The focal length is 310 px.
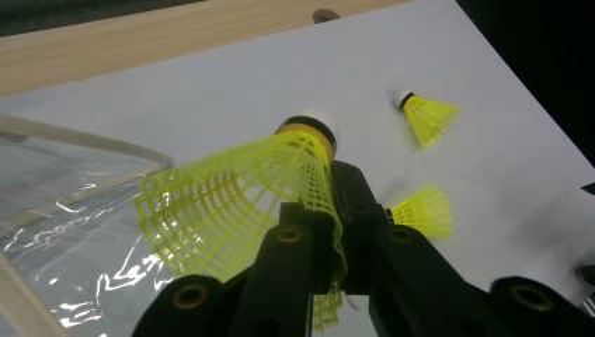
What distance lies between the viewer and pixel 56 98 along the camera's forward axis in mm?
325

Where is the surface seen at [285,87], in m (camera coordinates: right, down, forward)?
(-0.016, -0.106, 0.399)

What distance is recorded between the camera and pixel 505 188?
0.418 meters

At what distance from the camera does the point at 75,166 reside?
0.305m

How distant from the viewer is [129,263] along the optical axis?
0.942 ft

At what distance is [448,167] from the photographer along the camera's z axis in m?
0.410

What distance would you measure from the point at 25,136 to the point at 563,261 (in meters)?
0.571

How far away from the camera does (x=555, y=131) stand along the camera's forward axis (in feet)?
1.568

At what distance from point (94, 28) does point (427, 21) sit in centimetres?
49.8

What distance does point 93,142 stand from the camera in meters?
0.223

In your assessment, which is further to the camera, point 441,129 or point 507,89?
point 507,89

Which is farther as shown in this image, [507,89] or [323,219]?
[507,89]

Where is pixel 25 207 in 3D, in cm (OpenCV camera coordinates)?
(-25.6, 3.6, 28.4)

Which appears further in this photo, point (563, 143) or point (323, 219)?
point (563, 143)

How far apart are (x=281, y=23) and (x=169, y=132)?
25.1 centimetres

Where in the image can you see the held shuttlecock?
(281,183)

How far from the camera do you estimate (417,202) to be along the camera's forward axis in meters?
0.330

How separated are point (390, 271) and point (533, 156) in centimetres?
51.2
